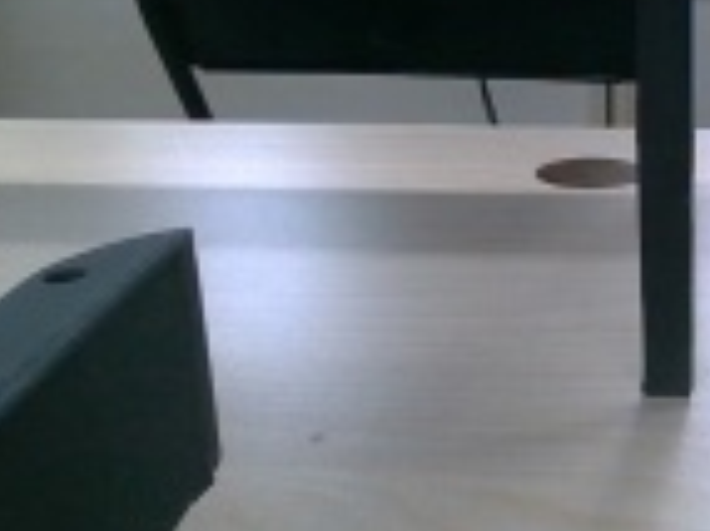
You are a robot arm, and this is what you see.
**Question:** What's the depth of the spot at 126,116 in this frame? (in metres) No need to be exact.
**Answer:** Approximately 1.73m.

**Question:** Estimate the camera's range to the spot at 652,245. (in metres) No need to be exact.
**Answer:** Approximately 0.26m.

**Question:** Is the spot at 494,151 nearer to the camera than the spot at 484,414, or the other way round?
**Answer:** The spot at 484,414.

**Question:** For this image, determine the depth of the spot at 623,280. (in metres) No need to be exact.
**Answer:** Approximately 0.36m.

